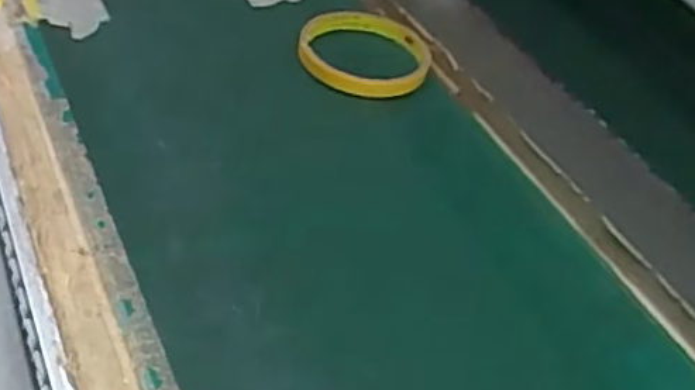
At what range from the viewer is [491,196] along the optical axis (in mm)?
448

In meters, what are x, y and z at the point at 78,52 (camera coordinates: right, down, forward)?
(-0.174, -0.092, 0.510)

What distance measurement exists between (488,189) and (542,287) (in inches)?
2.88

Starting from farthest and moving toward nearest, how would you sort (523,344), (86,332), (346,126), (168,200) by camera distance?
(346,126) > (168,200) > (523,344) > (86,332)

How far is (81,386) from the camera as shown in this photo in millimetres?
315

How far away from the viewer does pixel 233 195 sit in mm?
414

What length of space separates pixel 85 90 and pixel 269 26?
0.137 metres

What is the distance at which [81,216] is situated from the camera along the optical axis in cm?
38.3

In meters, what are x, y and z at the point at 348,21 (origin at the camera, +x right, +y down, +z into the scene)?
(0.000, -0.117, 0.562)

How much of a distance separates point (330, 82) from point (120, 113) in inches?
5.15

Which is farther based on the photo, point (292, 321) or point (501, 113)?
point (501, 113)

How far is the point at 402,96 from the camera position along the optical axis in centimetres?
50.7

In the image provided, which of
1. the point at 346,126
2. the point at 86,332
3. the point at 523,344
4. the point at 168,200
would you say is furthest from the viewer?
the point at 346,126

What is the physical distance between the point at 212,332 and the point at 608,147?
216mm

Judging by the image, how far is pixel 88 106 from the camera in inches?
18.94

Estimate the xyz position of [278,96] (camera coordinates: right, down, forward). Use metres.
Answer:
(-0.042, -0.058, 0.484)

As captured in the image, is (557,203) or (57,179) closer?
(57,179)

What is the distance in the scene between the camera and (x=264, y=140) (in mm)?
451

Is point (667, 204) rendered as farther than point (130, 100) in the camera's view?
No

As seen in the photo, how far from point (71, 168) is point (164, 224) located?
2.35 inches

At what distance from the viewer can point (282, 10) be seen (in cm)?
57.3

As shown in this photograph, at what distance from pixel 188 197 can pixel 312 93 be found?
121mm

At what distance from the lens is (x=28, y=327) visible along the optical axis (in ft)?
1.138
